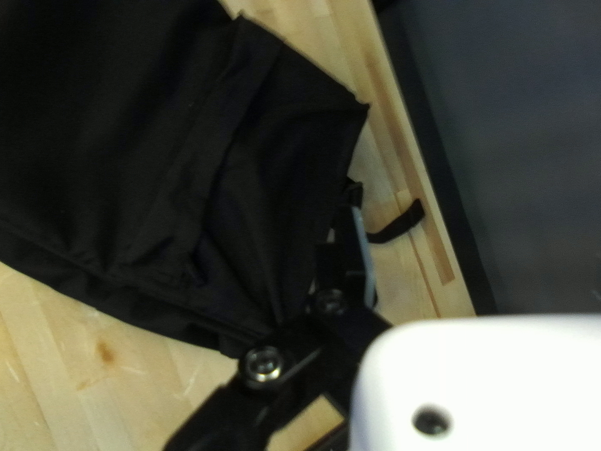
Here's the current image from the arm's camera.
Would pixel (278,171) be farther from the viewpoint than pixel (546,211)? no
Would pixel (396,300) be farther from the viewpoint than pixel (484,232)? no
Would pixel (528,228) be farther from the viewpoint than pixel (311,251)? yes
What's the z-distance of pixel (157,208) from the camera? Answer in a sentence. In camera coordinates, pixel (157,208) has a depth of 385 mm.
